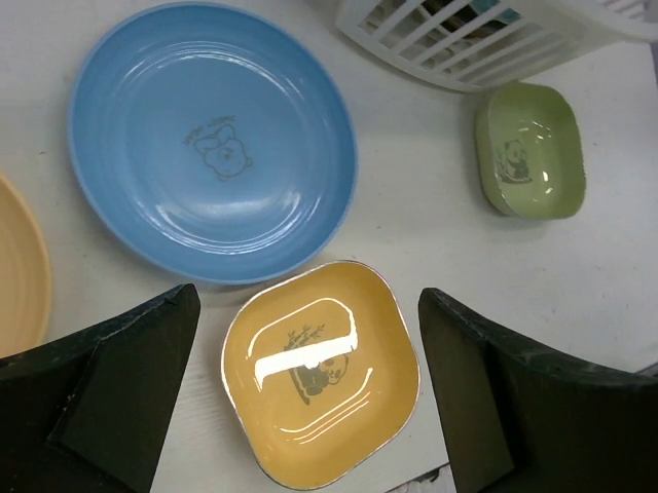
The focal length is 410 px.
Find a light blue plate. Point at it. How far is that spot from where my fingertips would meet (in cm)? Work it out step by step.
Where the fingertips would meet: pixel (306, 295), depth ≈ 14.9 cm
Light blue plate: pixel (213, 148), depth ≈ 29.5 cm
Ahead = object depth − fingertip depth = 29.5 − 14.9 = 14.6 cm
Right of the fingertips ≈ -7.4 cm
Down from the fingertips ≈ -9.2 cm
Distance = √(ahead² + right² + down²) = √(14.6² + (-7.4)² + (-9.2)²) = 18.8 cm
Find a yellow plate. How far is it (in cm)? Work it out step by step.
Position in the image: (321, 375)
Opposite edges: (284, 283), (360, 461)
Size in the image = √((360 − 284)² + (461 − 283)²) = 194 px
Actual size ≈ 14.2 cm
Distance = focal length × actual size ÷ size in the image = 410 × 14.2 ÷ 194 = 30.0 cm
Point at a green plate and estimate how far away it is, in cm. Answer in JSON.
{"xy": [526, 128], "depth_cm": 45.1}
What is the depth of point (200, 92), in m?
0.29
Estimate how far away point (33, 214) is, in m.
0.25
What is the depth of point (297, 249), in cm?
30.4
